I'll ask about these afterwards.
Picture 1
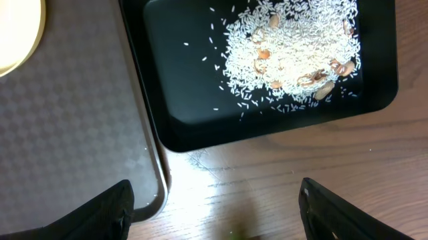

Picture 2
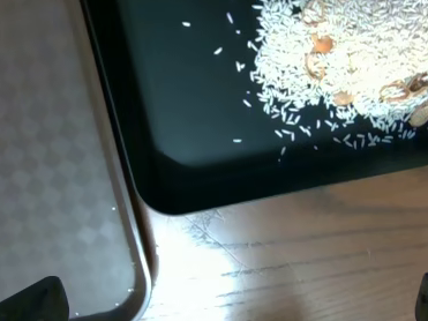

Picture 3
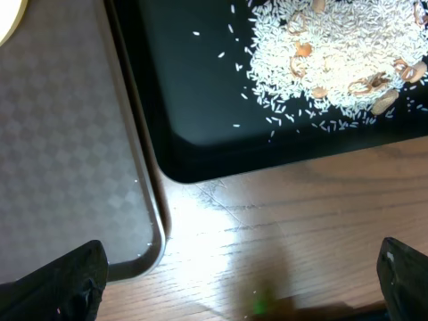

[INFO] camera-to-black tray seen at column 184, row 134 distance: 27 cm.
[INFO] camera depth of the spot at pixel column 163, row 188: 29 cm.
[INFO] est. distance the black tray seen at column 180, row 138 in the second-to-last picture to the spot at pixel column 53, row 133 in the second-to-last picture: 9 cm.
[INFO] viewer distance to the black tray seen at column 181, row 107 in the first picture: 28 cm.
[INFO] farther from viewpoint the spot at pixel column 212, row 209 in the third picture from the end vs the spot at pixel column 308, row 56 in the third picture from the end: The spot at pixel column 212, row 209 in the third picture from the end.
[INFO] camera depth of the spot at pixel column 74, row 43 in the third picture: 26 cm.
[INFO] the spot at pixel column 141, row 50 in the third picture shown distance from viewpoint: 25 cm.
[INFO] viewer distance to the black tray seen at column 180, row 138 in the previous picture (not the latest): 27 cm.
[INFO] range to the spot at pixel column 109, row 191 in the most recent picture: 29 cm.
